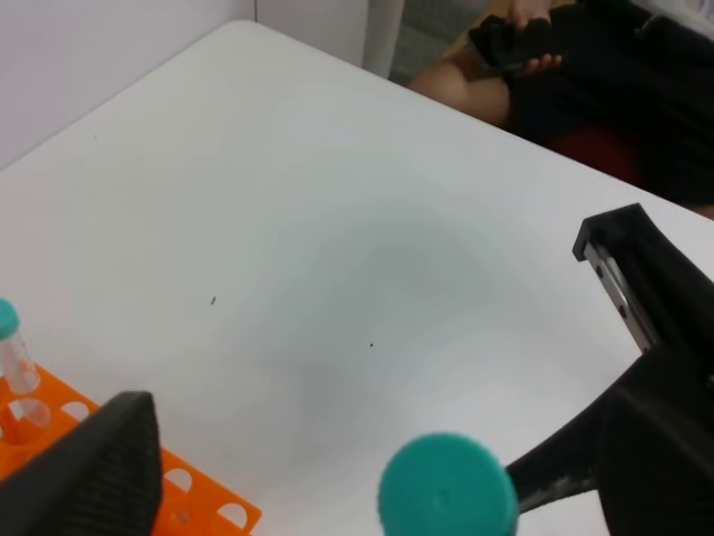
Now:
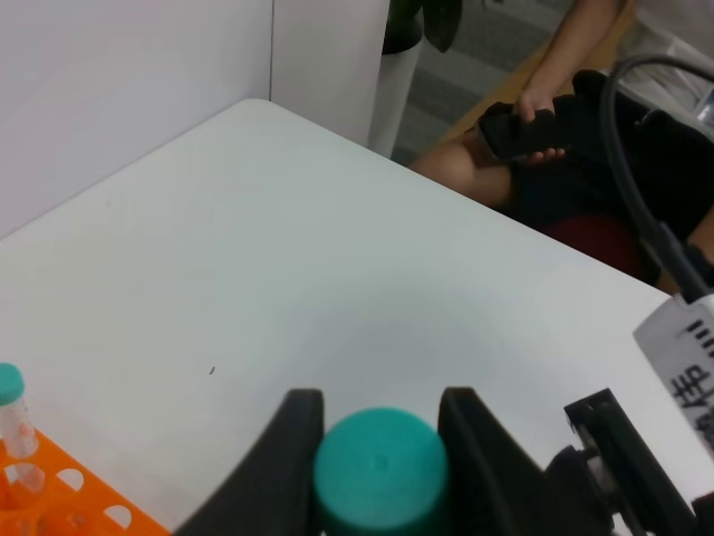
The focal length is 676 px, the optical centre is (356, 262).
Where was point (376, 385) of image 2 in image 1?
[379, 306]
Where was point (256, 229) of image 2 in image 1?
[249, 154]
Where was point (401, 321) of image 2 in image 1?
[401, 241]
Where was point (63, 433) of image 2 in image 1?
[67, 363]
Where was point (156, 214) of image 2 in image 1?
[147, 143]
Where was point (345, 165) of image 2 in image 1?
[339, 85]
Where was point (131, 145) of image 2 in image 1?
[115, 72]
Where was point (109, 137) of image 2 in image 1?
[92, 65]
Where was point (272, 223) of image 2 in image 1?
[266, 148]
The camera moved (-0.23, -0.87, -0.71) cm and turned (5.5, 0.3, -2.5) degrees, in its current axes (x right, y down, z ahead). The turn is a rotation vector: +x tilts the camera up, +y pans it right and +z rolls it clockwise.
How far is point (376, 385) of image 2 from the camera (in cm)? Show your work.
Match in image 1: (379, 306)
Lens distortion: small
Without the rotation = (379, 306) rotated by (-5.5, -0.3, 2.5) degrees = (372, 373)
Parallax in y = 373 - 385 = -12 px
Pixels from centre = 373 - 262 = 111 px
Depth = (focal length · move down - pixels from centre · move ahead) / parallax = (676 · (-0.87) - 111 · (-0.71)) / (-12) = (-588.12 - (-78.81)) / (-12) = -509.31 / (-12) = 42.4 cm
